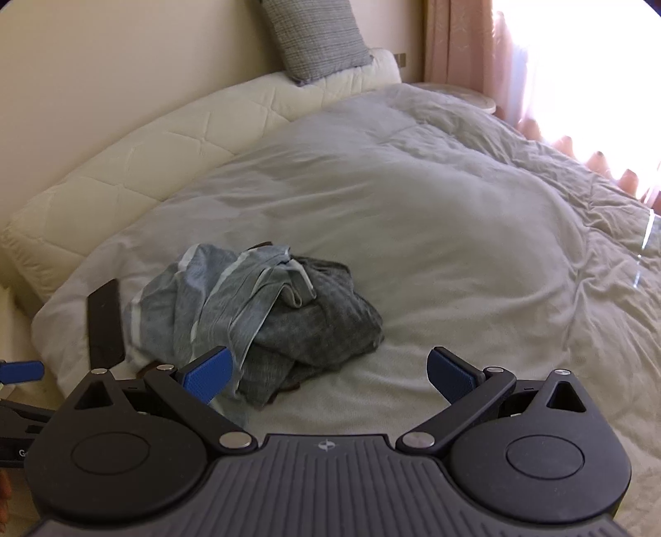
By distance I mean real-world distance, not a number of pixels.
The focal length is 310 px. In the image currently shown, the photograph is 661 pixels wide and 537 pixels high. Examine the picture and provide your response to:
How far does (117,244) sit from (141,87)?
466 mm

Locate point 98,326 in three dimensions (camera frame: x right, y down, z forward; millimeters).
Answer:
(-379, 76, 397)

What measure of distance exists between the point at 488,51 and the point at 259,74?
121.5 centimetres

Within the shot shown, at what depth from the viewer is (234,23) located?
0.67m

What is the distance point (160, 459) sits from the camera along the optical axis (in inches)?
1.84

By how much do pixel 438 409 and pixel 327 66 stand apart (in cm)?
98.8

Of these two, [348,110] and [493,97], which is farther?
[493,97]

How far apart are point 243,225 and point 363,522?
20.41 inches

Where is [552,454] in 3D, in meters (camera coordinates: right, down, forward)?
(0.046, 0.036, 0.044)

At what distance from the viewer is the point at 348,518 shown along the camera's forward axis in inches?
1.50

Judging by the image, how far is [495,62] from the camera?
1.16 m

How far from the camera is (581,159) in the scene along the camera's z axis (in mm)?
1193

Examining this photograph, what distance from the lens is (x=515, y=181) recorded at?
0.59 metres

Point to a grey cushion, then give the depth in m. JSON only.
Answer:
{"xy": [314, 40], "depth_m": 0.747}

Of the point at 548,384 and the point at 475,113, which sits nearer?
the point at 548,384

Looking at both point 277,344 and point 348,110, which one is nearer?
point 277,344

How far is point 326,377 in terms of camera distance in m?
0.36

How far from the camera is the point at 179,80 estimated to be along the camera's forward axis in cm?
66.0
